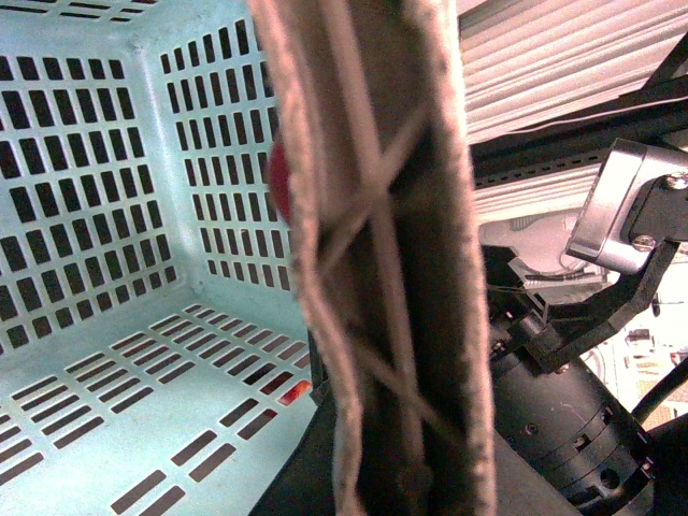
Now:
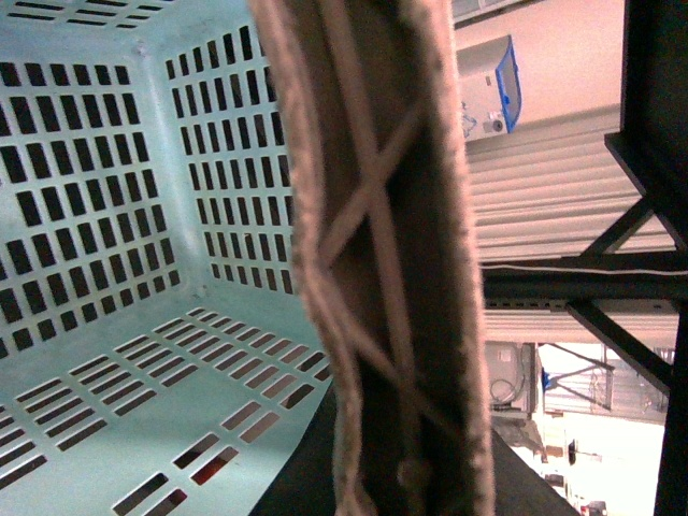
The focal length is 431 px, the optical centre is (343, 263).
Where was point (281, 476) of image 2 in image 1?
on the gripper
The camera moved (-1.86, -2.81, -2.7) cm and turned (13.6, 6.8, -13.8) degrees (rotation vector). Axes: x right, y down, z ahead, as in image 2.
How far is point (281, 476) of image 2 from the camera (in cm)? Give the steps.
In image 1: it moves with the camera, so can't triangulate
Estimated depth ≈ 6.7 cm
